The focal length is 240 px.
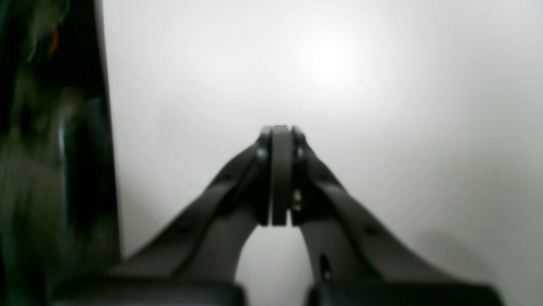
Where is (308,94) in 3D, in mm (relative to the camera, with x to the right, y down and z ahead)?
(36, -57, 231)

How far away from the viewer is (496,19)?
0.583 feet

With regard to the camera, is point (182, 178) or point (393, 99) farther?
point (182, 178)

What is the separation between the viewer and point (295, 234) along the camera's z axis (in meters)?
0.23

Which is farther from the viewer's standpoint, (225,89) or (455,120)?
(225,89)

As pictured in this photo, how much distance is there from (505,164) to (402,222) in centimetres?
8.3

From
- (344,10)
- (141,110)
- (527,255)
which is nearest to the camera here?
(527,255)

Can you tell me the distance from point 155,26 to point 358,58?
0.927ft

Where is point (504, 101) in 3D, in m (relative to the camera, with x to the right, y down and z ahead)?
(0.172, -0.038, 0.169)

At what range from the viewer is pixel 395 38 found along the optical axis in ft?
0.68

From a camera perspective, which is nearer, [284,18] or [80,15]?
[284,18]

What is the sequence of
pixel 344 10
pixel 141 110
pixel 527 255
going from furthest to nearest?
pixel 141 110, pixel 344 10, pixel 527 255

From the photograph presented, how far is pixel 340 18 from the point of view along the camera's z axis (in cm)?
22.7

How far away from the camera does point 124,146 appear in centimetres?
33.3

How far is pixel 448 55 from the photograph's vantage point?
19.0 cm

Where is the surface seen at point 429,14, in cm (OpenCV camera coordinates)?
(13.5, -11.9, 19.9)

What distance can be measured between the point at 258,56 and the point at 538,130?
0.789ft

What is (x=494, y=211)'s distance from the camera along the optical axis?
6.57 inches

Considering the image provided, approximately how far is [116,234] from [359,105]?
348mm

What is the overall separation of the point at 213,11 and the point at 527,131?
324mm

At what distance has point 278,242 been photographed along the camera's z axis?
0.759 ft

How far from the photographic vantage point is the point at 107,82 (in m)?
0.36

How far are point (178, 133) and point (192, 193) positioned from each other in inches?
2.99
